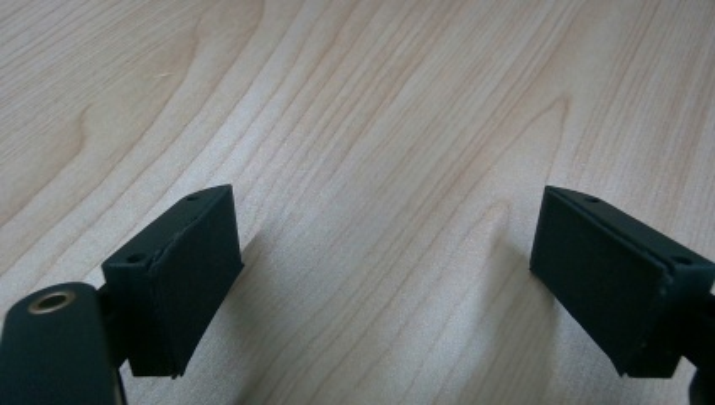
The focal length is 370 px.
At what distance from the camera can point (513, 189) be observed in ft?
0.370

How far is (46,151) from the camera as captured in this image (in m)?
0.118

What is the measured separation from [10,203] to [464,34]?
0.536 feet

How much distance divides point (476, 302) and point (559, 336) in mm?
22

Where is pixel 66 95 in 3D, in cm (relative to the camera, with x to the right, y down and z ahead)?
(-10.2, -3.8, 12.7)

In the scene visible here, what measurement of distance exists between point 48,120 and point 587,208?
6.38 inches

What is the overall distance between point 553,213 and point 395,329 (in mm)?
48

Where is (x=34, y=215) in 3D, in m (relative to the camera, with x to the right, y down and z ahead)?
(-0.096, 0.004, 0.108)

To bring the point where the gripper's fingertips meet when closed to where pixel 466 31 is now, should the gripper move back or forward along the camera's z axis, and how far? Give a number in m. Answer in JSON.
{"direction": "forward", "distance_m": 0.029}

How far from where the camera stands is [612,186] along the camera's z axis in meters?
0.113

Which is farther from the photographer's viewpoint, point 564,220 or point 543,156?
point 543,156

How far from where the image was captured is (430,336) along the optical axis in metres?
0.094

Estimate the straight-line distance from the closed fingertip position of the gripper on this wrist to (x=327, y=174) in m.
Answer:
0.025

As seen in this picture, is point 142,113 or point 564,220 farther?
point 142,113

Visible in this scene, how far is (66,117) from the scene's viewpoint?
123mm

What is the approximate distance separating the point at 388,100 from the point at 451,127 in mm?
23

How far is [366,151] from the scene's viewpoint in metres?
0.118

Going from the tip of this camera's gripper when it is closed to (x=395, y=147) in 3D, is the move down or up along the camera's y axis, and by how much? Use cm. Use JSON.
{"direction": "up", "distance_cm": 2.5}

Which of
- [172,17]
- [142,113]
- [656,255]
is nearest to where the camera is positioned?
[656,255]

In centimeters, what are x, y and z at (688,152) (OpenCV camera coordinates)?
(10.9, -1.6, 11.9)

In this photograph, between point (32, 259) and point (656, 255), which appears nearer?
point (656, 255)

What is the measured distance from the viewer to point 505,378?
3.53 inches

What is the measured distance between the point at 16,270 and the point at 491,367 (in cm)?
13.0

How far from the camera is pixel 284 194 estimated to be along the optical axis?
0.112 m

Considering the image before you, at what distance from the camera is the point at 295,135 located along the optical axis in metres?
0.121

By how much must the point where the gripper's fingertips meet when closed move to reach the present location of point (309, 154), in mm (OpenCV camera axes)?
(-25, -23, 4)

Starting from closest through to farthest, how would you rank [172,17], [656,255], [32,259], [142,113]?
[656,255] → [32,259] → [142,113] → [172,17]
